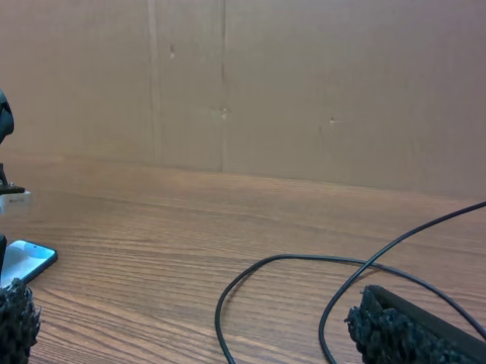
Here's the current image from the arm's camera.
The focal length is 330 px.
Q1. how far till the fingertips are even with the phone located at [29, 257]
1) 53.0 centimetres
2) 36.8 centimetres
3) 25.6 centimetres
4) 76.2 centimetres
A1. 3

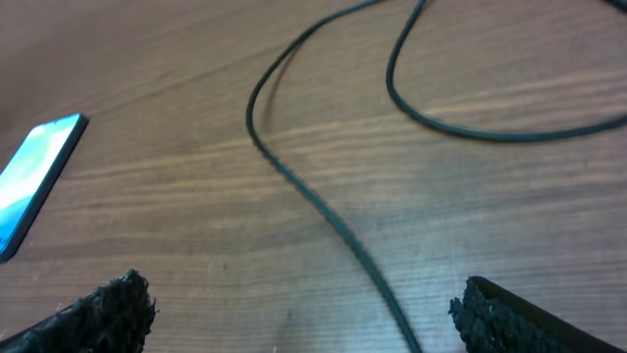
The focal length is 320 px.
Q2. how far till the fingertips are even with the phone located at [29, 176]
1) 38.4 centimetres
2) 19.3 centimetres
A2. 2

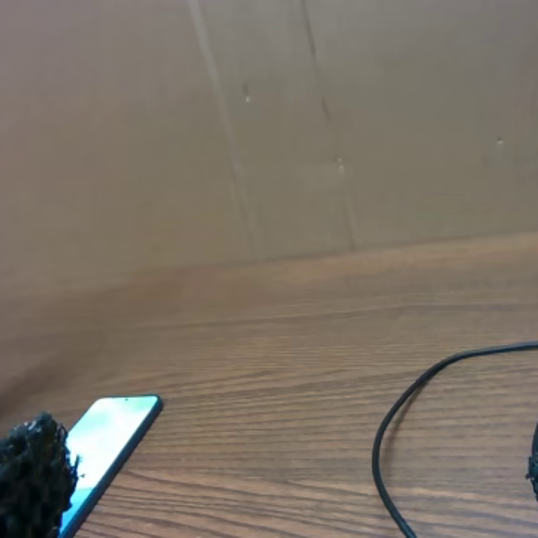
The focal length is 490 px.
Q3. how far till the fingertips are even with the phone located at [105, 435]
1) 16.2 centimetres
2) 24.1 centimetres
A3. 2

